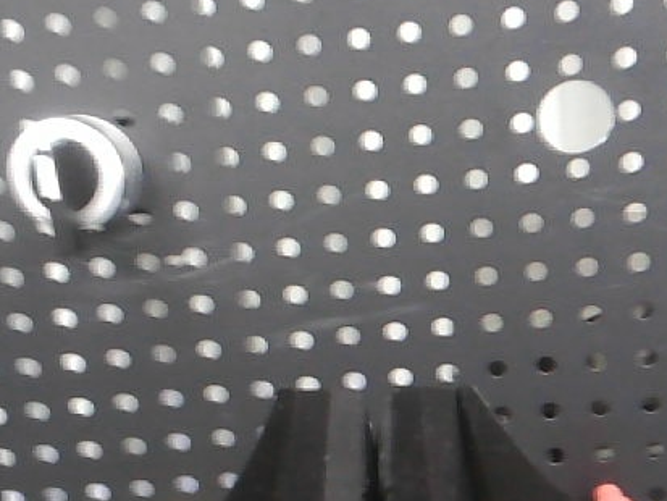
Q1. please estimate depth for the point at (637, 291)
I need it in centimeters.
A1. about 25.1 cm

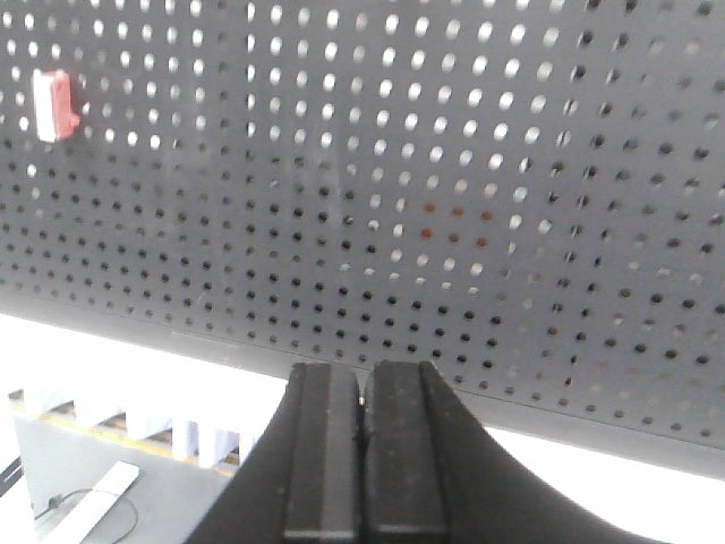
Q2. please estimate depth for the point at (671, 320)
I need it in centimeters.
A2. about 31.4 cm

